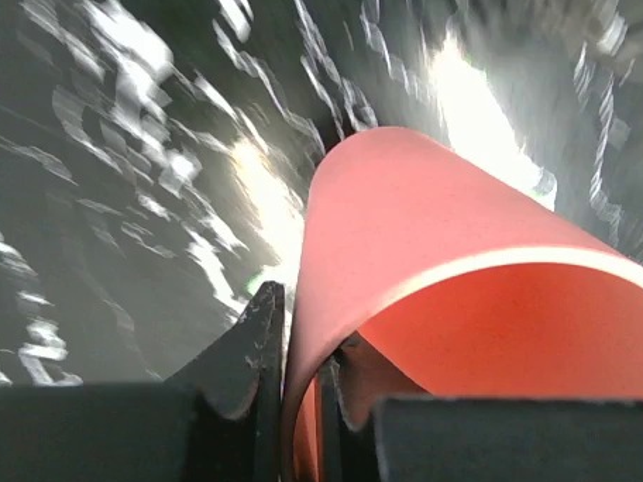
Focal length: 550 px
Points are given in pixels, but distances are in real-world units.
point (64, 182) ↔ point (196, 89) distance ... 85 millimetres.
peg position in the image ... Peg not visible.
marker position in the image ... No marker in this image.
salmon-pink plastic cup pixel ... (494, 292)
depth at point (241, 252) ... 289 millimetres.
